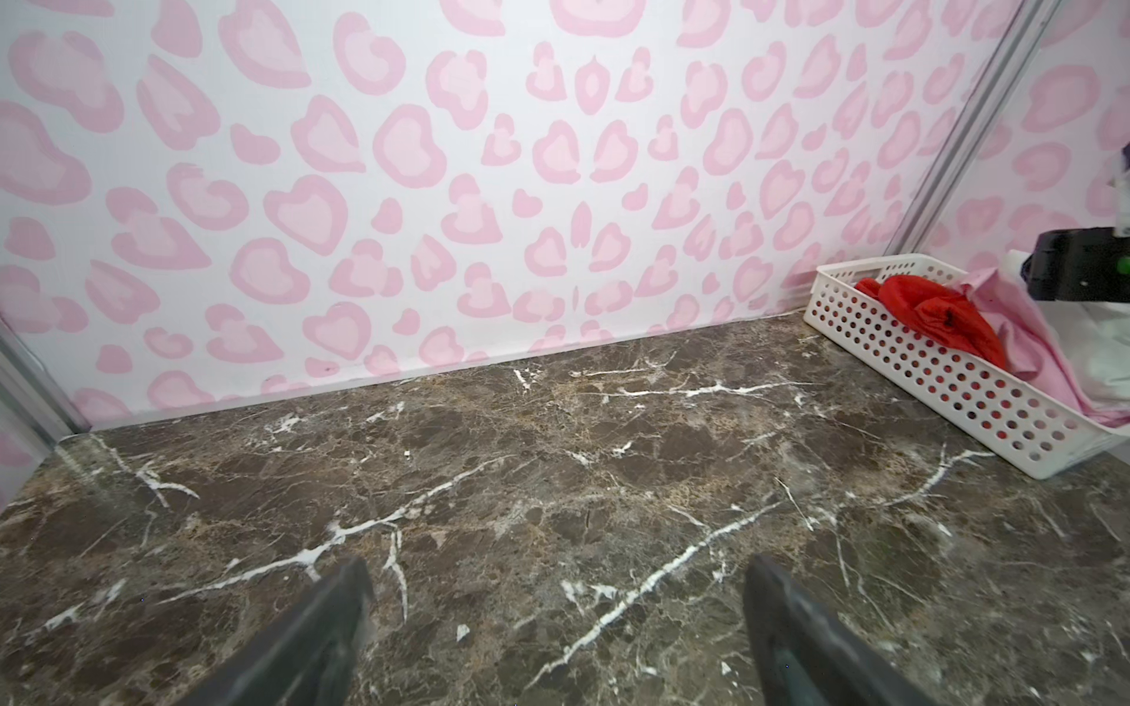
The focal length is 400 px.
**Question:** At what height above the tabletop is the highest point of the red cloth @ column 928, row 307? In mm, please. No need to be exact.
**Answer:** 122 millimeters

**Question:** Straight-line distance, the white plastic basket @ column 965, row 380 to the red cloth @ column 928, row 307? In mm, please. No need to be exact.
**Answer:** 84 millimeters

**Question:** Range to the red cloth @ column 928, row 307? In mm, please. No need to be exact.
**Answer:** 462 millimeters

